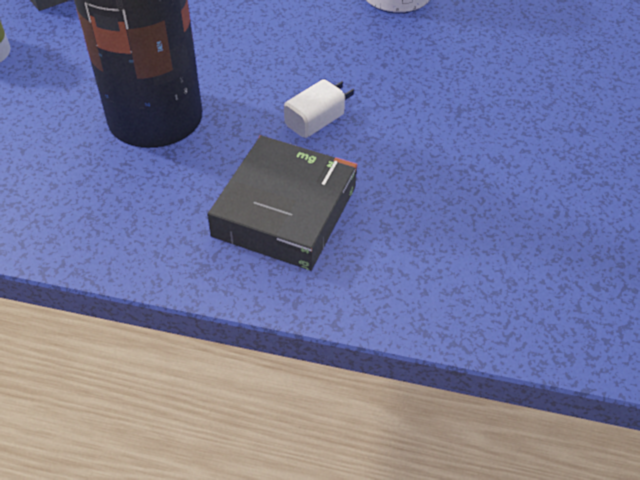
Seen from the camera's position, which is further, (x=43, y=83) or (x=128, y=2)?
(x=43, y=83)

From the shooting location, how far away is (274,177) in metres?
0.529

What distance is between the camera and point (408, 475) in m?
1.202

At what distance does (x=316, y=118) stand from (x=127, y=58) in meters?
0.147

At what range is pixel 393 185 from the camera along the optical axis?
562 mm

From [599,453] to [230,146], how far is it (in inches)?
36.65

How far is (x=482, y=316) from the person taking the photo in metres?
0.490

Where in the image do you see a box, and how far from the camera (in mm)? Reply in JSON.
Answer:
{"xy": [283, 202], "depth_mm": 514}

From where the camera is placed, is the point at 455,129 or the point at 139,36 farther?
the point at 455,129

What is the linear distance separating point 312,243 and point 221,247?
7.0cm

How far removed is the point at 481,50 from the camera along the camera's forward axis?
0.668 meters

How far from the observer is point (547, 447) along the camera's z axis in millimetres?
1236

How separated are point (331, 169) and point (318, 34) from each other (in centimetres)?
19.7

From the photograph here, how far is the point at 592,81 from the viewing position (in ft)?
2.110

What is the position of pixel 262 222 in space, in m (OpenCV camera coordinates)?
(-0.038, -0.012, 0.503)

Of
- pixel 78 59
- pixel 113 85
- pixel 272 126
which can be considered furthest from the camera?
pixel 78 59

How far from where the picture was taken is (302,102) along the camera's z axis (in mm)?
581

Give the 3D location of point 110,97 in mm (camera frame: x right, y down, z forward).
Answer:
(-153, -104, 552)
